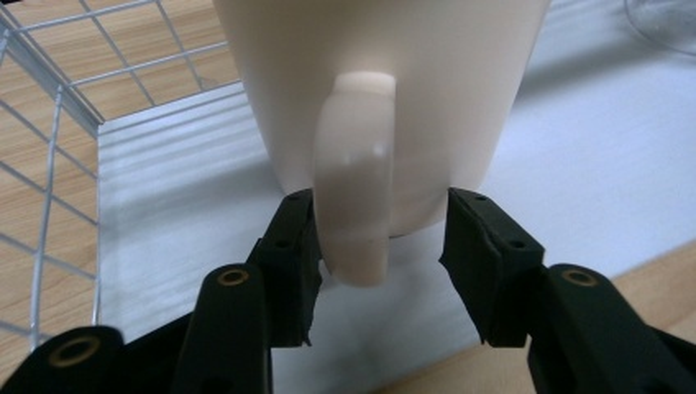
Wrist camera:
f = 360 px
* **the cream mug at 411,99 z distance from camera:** 8.7 cm.
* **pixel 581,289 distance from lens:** 6.2 cm.
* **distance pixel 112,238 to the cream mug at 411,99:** 12.5 cm.
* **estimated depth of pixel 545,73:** 16.8 cm.
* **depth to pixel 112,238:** 13.8 cm.
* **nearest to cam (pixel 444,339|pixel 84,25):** Pixel 444,339.
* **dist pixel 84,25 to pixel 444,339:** 29.4 cm.
